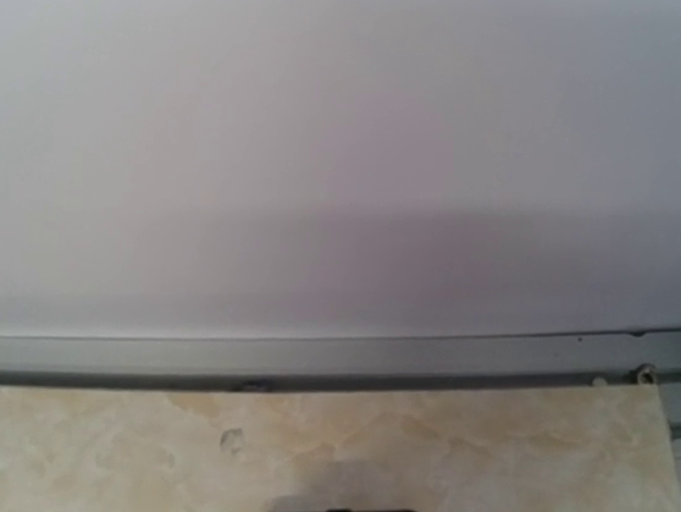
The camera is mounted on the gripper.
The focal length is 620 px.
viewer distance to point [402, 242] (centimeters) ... 24.7
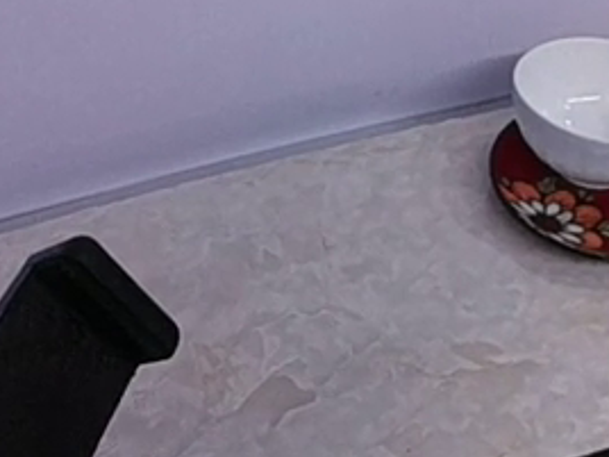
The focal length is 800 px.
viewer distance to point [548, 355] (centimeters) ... 42.2
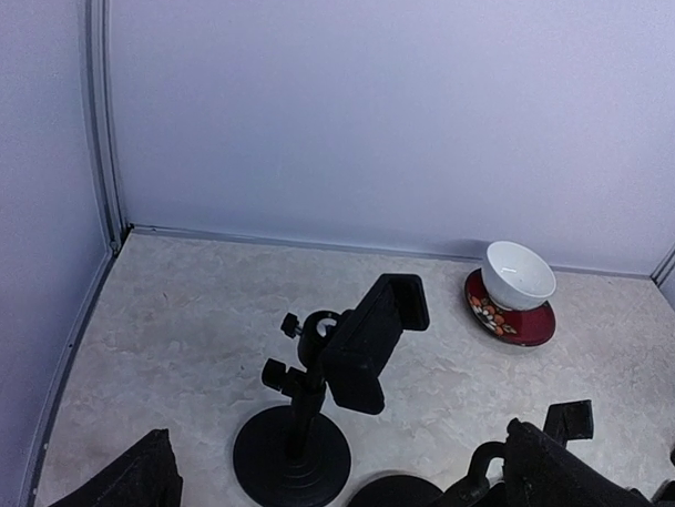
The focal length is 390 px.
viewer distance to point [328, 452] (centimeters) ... 34.1
